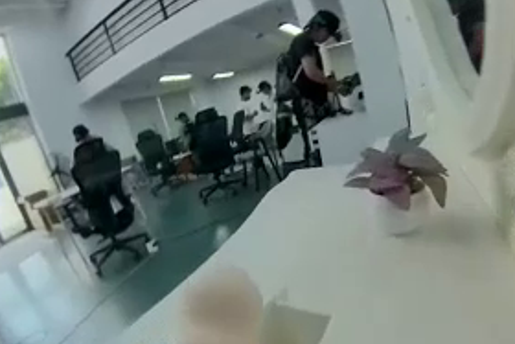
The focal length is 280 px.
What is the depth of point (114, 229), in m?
2.383
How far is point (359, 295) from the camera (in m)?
0.192
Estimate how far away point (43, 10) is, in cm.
474.7
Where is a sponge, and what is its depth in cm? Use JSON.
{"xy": [223, 328], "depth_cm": 10.3}
